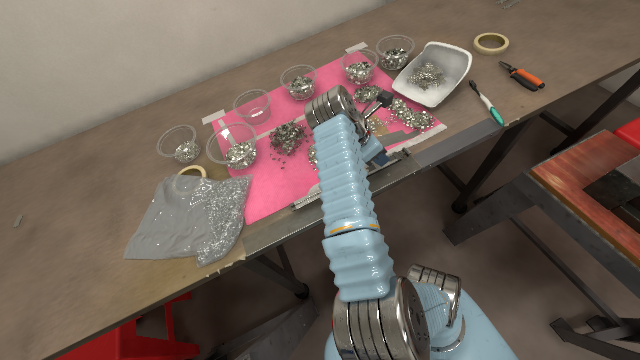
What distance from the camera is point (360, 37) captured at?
0.96m

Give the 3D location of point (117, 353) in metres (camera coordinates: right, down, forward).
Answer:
(-0.672, 0.576, 0.823)

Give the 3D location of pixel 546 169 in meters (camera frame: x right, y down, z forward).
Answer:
(0.573, -0.027, 0.628)

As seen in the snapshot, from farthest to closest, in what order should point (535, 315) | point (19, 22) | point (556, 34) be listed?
1. point (535, 315)
2. point (556, 34)
3. point (19, 22)

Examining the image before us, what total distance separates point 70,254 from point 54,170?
0.37m

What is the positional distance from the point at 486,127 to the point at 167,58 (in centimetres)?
104.5

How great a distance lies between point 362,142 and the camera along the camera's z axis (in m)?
0.47

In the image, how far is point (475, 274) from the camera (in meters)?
1.15

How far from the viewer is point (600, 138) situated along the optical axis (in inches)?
25.52

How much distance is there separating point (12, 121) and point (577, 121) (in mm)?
2637

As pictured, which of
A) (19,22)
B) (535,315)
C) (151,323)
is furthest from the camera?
(151,323)

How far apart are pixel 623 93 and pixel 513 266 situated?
839mm

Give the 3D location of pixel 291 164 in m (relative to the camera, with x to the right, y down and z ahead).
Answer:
(-0.079, -0.043, 0.690)

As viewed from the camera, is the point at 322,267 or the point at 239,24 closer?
the point at 239,24

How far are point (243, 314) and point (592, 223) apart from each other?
4.297 feet

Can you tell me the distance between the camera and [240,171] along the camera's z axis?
0.70m

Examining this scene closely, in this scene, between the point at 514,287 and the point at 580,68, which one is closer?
the point at 580,68

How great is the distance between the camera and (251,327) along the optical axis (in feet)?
3.86

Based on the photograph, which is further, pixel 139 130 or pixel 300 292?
pixel 300 292

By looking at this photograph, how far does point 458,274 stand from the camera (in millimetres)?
1159

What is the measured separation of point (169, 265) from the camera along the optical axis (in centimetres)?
59.6

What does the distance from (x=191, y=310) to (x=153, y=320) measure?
202 mm

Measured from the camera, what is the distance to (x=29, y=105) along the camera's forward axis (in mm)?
809
